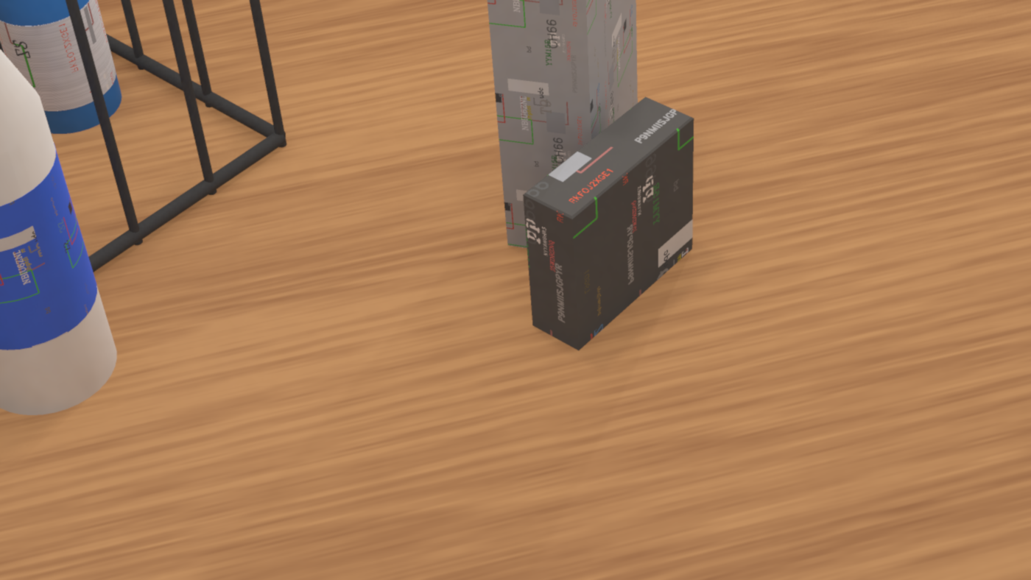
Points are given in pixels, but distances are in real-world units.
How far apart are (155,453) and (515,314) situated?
0.170 metres

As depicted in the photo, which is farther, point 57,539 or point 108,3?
point 108,3

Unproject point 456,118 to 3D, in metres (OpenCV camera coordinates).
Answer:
(-0.030, -0.088, 0.897)

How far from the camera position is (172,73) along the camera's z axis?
92.7 centimetres

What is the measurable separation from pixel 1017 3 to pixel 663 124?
28.9cm

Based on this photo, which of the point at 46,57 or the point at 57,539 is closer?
the point at 57,539

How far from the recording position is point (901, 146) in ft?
2.820

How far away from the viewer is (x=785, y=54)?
0.921 meters

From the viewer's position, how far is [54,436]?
75.0 cm

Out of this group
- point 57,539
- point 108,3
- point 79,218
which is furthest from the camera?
point 108,3

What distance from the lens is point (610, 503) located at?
0.704 m

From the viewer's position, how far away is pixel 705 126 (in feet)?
2.887

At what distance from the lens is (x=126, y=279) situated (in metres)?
0.821

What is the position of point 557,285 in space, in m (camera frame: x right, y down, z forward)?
(0.018, -0.002, 0.750)

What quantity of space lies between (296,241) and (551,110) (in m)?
0.152

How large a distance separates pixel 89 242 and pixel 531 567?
0.296 m

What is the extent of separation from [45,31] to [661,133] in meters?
0.322

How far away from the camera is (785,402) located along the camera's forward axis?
0.739m

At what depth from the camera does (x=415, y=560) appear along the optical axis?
689 millimetres

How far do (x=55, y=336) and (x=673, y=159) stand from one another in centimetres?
27.4

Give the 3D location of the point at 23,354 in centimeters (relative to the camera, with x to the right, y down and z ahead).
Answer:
(-20.7, 2.7, 73.5)

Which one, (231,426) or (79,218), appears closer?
(231,426)

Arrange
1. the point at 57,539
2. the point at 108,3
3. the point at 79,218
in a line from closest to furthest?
the point at 57,539 → the point at 79,218 → the point at 108,3
